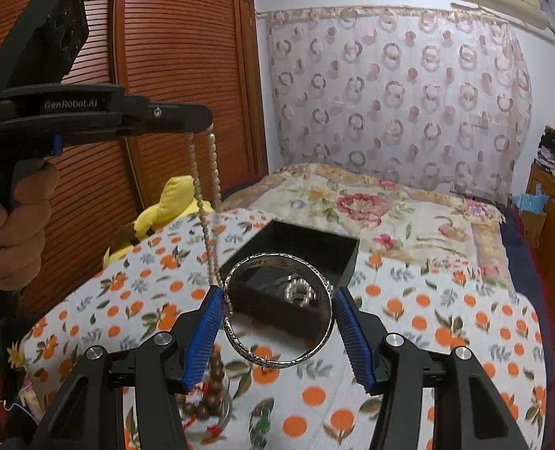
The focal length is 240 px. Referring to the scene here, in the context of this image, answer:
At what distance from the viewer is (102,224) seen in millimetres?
735

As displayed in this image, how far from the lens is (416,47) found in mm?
1273

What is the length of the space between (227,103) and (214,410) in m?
1.264

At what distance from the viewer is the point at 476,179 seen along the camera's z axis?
4.835 ft

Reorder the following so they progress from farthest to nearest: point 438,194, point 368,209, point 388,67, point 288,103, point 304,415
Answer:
point 288,103 → point 388,67 → point 438,194 → point 368,209 → point 304,415

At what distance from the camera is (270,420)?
164 mm

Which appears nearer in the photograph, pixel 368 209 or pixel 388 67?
pixel 368 209

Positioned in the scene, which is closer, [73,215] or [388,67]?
[73,215]

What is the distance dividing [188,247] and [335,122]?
6.290 feet

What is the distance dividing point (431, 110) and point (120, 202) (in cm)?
208.4

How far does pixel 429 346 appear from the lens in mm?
205

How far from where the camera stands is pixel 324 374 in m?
0.202

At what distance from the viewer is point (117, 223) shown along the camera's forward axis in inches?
31.35

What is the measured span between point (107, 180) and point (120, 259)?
0.525 metres

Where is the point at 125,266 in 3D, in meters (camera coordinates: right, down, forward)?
(-0.268, 0.072, 0.368)

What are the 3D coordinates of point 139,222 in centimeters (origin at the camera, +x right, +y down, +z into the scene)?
(-36.5, -1.0, 57.5)

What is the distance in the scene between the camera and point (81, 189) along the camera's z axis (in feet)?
2.088

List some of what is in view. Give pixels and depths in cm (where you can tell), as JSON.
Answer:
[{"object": "pearl necklace", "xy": [202, 213]}, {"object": "open black box", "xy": [316, 245], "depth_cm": 32.6}, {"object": "silver bangle", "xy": [280, 312]}]
